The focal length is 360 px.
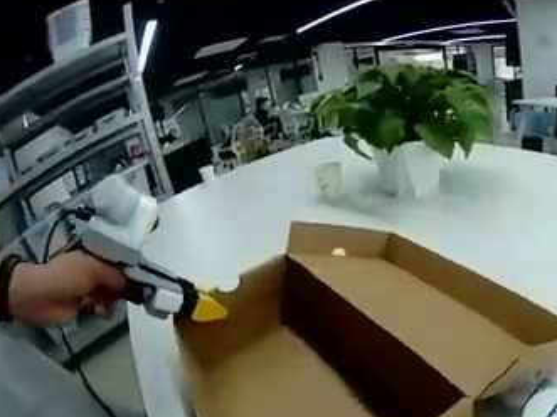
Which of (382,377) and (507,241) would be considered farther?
(507,241)

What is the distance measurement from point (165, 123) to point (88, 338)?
4.395 m

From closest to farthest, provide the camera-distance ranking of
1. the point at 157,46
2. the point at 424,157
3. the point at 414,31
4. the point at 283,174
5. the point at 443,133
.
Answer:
the point at 443,133 < the point at 424,157 < the point at 283,174 < the point at 157,46 < the point at 414,31

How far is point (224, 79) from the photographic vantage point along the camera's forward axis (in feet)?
19.848

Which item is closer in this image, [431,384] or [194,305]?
[431,384]

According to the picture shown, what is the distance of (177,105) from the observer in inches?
229.28

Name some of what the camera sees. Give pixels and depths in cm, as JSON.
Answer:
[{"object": "box", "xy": [339, 375], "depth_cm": 31.7}, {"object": "small cup", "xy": [327, 180], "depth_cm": 84.2}, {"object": "potted plant", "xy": [406, 113], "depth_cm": 65.5}]

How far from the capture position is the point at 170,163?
251.1 centimetres

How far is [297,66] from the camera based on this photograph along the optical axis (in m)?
6.349

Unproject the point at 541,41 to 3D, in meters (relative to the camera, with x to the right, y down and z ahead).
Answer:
(3.399, -2.799, 3.785)

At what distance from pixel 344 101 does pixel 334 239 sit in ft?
1.308

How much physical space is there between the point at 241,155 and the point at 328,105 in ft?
14.997

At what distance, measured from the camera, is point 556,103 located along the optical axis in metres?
2.630

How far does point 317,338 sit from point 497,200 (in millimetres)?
491

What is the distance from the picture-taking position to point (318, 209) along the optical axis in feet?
2.682

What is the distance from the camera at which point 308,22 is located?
223.14 inches

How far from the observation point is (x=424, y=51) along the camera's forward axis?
5668 millimetres

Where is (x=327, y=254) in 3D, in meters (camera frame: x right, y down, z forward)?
(0.062, 0.059, 0.442)
